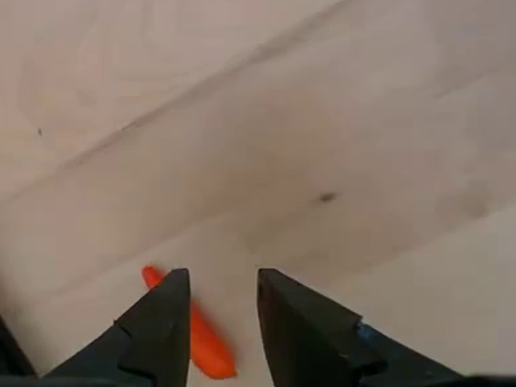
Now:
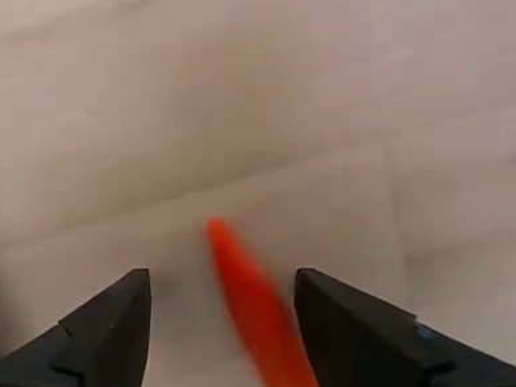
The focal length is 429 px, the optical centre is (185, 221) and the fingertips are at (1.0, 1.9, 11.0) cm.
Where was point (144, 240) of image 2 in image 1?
[111, 286]
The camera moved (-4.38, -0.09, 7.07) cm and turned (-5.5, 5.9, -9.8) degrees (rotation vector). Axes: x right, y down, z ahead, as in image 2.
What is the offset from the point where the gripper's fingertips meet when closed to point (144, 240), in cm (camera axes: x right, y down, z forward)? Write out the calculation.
Same point in image 1: (111, 286)
Lens distortion: small
Corrected for the turn = (111, 286) rotated by (5.5, -5.9, 9.8) degrees = (59, 228)
Parallax in x = 59 − 144 = -85 px
Pixels from centre = 59 − 185 = -126 px
Depth = (focal length × move right − pixels from centre × move ahead) ÷ parallax = (429 × (-4.38) − (-126) × 7.07) ÷ (-85) = (-1879.02 − (-890.82)) ÷ (-85) = -988.2 ÷ (-85) = 11.6 cm
Right of the camera = (x − centre x) × depth ÷ focal length = (144 − 185) × 11.6 ÷ 429 = -1.1 cm
Down from the camera = (y − centre y) × depth ÷ focal length = (240 − 221) × 11.6 ÷ 429 = 0.5 cm
From the fingertips = (right, down, depth) − fingertips = (-1.1, 0.5, 11.6) − (1.0, 1.9, 11.0) = (-2.1, -1.4, 0.6) cm
Between the fingers? maybe
